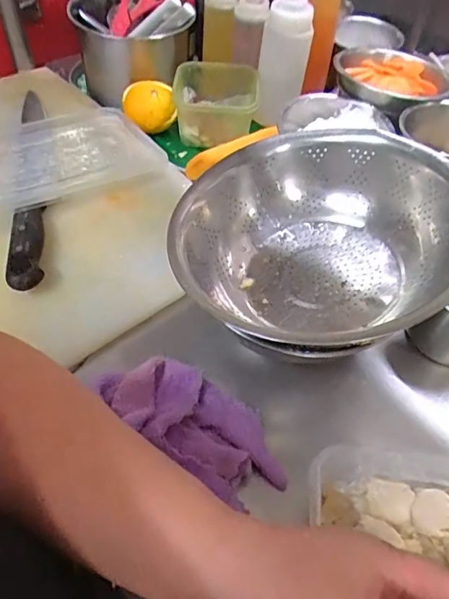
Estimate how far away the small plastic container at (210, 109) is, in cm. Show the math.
Edge pixels: (211, 62), (211, 147)
True size ≈ 12.0 cm
Size in the image = 147 − 62 = 85 px
Focal length ≈ 480 px
Depth = focal length × true size / size in the image = 480 × 12.0 / 85 = 67.8 cm
